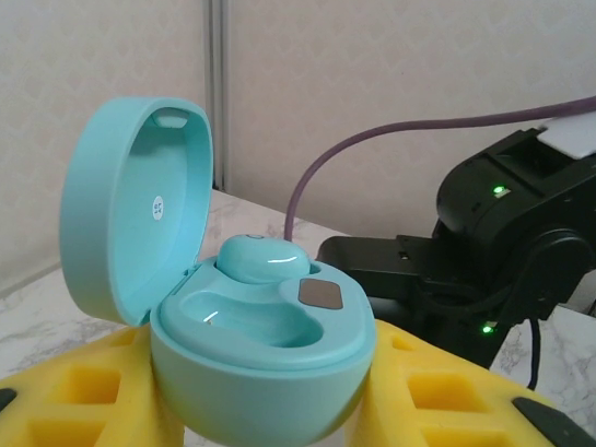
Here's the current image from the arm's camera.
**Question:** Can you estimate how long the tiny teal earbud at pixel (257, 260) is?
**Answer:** 21 mm

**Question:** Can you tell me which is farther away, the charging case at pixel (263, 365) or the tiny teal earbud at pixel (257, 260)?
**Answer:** the tiny teal earbud

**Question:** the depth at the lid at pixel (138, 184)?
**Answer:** 92 mm

